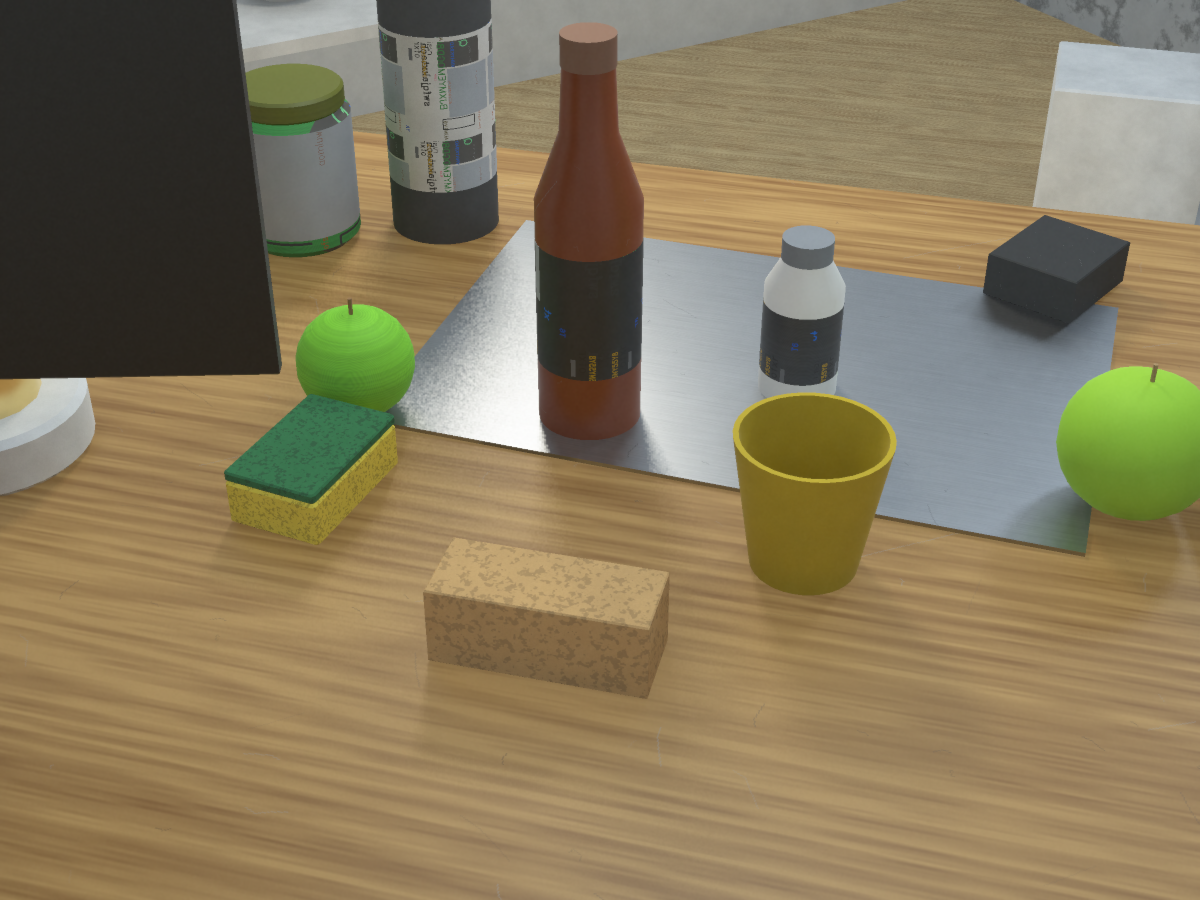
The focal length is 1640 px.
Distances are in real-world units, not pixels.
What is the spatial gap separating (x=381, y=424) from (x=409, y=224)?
0.29 metres

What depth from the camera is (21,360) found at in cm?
73.3

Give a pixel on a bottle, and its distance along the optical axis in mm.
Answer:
(802, 316), 940 mm

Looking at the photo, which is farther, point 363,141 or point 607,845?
point 363,141

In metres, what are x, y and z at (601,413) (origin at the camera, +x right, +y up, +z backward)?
(0.001, 0.021, -0.935)

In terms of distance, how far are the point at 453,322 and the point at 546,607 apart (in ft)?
1.13

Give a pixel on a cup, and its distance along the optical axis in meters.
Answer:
[806, 513], 0.793 meters

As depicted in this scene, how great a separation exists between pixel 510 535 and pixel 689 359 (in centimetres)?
20.5

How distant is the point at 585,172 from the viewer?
33.88 inches

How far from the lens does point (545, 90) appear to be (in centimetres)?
353.1

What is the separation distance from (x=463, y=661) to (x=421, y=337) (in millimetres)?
317

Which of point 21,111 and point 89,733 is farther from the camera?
point 89,733

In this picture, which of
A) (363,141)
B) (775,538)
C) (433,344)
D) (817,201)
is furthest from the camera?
(363,141)

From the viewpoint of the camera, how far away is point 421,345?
3.406 feet

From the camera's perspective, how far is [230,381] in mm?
1002

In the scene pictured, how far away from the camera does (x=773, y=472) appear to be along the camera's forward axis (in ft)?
2.58

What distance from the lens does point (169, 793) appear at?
0.72 m

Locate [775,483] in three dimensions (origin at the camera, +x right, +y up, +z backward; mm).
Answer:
(84, -16, -788)

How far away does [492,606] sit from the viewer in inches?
29.94
